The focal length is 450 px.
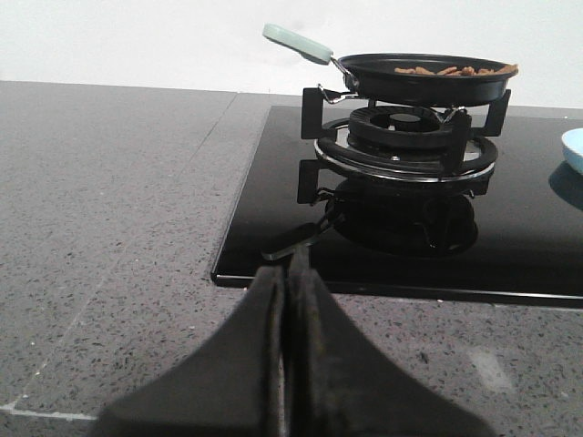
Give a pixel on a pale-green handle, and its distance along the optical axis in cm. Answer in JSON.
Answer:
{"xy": [298, 43], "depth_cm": 37.8}

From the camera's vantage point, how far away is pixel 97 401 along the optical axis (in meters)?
0.178

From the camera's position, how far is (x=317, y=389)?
0.066 m

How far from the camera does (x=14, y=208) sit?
12.89 inches

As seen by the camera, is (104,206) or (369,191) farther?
(369,191)

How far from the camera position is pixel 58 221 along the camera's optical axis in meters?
0.311

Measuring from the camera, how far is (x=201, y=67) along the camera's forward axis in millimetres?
703

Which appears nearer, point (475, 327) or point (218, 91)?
point (475, 327)

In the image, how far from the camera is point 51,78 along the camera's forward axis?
2.345 ft

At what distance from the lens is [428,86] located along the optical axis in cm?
35.8

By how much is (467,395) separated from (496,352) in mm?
34

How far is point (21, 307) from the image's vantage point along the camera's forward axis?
0.228 metres

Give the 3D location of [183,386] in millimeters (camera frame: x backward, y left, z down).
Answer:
(-63, 15, 26)

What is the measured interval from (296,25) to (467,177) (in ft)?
1.305

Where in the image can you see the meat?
[453, 69]

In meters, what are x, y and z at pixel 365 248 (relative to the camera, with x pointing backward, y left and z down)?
(-0.284, -0.047, 0.032)

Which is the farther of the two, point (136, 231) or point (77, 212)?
point (77, 212)

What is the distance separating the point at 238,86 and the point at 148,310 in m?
0.540

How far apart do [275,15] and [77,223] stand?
47.7cm
